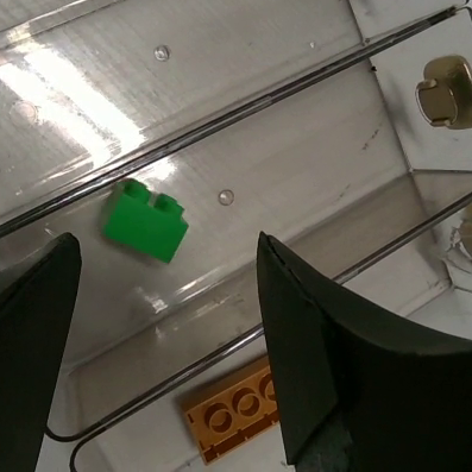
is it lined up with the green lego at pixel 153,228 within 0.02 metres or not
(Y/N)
N
